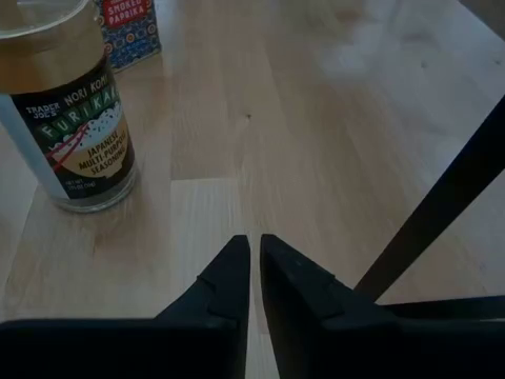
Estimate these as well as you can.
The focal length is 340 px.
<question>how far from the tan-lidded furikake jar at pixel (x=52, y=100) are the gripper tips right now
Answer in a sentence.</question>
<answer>The tan-lidded furikake jar at pixel (x=52, y=100) sits 11 centimeters from the gripper's fingertips.</answer>
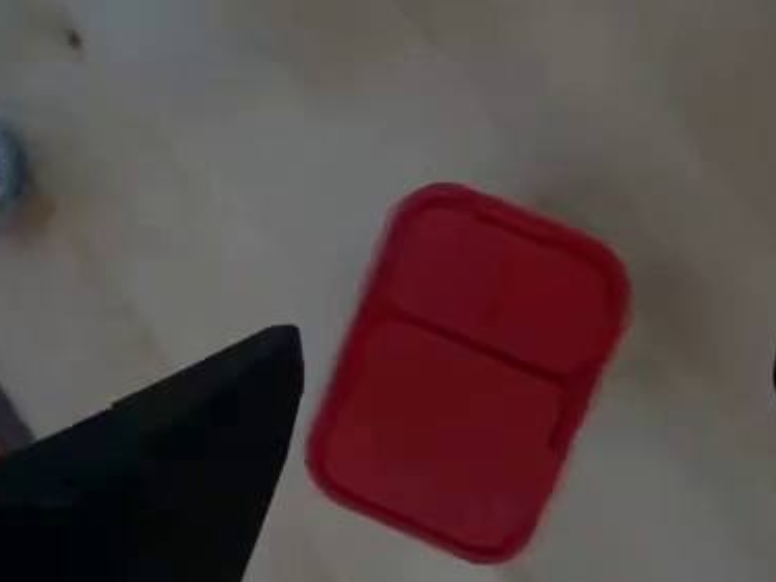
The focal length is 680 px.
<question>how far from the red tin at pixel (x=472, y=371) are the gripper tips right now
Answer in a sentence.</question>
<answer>The red tin at pixel (x=472, y=371) sits 2 centimeters from the gripper's fingertips.</answer>
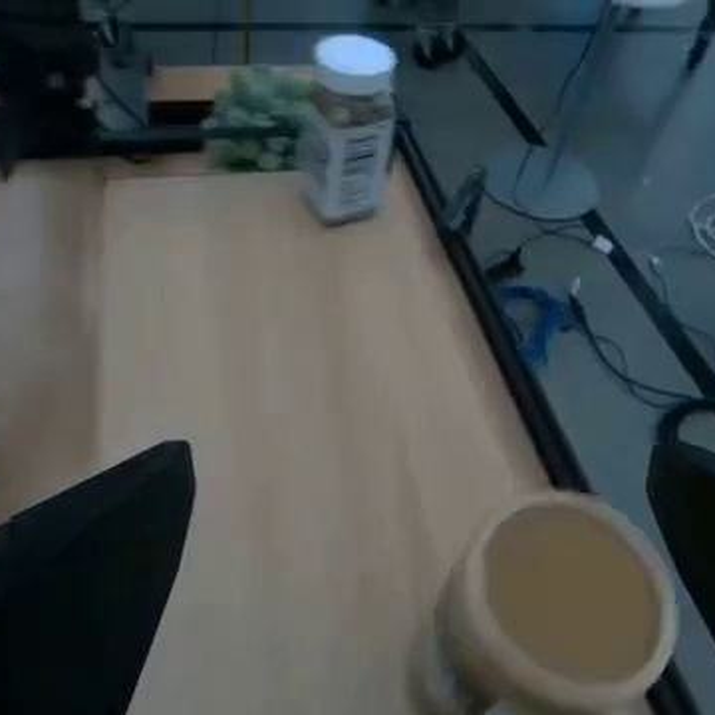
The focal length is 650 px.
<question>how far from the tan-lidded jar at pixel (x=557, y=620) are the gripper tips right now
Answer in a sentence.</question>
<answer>The tan-lidded jar at pixel (x=557, y=620) sits 9 centimeters from the gripper's fingertips.</answer>
